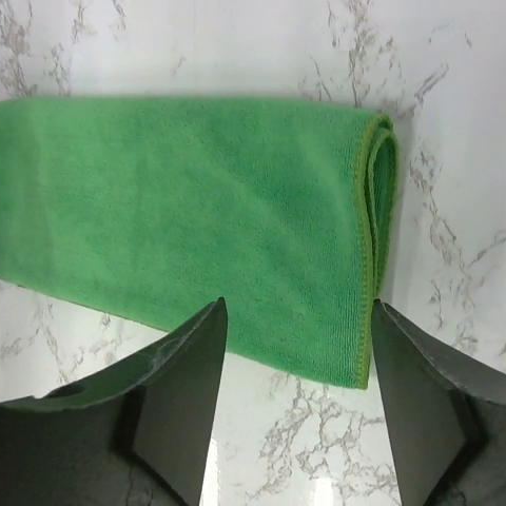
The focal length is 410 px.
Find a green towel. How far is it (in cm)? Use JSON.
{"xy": [149, 208], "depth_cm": 25.1}
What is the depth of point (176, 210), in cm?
24.1
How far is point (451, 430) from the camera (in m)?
0.072
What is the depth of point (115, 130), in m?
0.250
